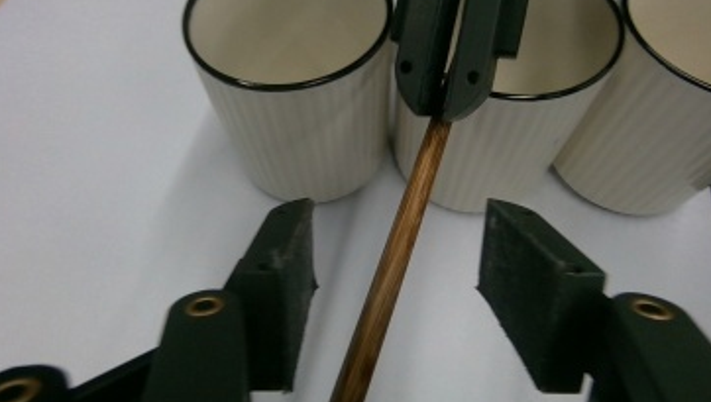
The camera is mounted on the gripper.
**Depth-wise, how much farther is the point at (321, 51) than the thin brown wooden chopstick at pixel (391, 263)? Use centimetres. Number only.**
14.8

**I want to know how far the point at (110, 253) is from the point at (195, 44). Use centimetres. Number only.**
12.8

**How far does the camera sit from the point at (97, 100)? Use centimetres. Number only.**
28.6

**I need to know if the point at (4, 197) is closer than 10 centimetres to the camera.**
No

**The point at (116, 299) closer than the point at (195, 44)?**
No

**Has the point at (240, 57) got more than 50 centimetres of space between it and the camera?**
No

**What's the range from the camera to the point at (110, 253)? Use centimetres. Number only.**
23.2

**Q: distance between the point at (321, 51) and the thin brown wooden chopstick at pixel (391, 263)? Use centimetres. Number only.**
17.7

